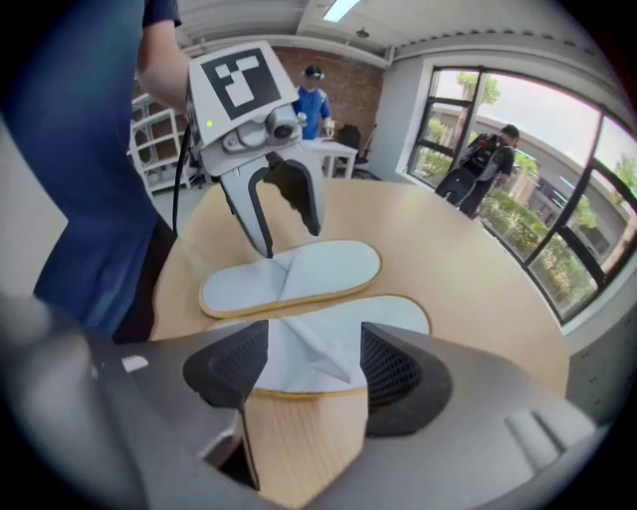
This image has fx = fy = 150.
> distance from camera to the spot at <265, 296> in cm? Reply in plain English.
The image puts the spot at <265, 296> at a depth of 18.8 centimetres.
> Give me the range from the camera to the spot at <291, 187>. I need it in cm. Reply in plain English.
The range from the camera to the spot at <291, 187> is 18.6 centimetres.
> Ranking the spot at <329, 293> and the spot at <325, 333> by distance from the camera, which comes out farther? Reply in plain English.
Of the spot at <329, 293> and the spot at <325, 333>, the more distant from the viewpoint is the spot at <329, 293>.
